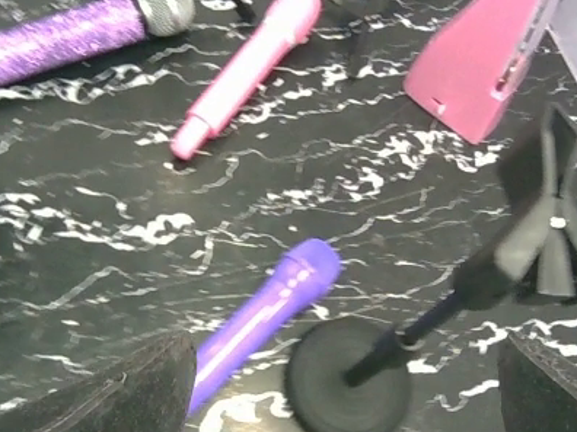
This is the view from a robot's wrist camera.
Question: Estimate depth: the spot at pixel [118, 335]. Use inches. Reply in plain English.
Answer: From the viewpoint of this photo, the spot at pixel [118, 335] is 18.2 inches away.

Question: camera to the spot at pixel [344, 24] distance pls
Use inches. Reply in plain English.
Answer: Along the camera's viewing axis, the spot at pixel [344, 24] is 26.0 inches out.

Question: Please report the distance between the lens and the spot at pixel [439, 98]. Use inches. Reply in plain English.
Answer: The spot at pixel [439, 98] has a depth from the camera of 23.8 inches.

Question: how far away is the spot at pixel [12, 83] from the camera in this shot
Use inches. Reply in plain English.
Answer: Along the camera's viewing axis, the spot at pixel [12, 83] is 21.7 inches out.

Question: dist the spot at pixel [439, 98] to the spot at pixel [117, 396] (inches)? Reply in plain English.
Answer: A straight line from the spot at pixel [439, 98] to the spot at pixel [117, 396] would be 22.0 inches long.

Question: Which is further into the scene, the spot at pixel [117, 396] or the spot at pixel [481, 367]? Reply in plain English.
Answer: When the spot at pixel [117, 396] and the spot at pixel [481, 367] are compared by camera distance, the farther is the spot at pixel [481, 367].

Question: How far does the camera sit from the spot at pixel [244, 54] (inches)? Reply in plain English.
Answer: Along the camera's viewing axis, the spot at pixel [244, 54] is 22.5 inches out.

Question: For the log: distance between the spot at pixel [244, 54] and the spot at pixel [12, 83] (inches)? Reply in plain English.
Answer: A string stretched from the spot at pixel [244, 54] to the spot at pixel [12, 83] would measure 8.2 inches.

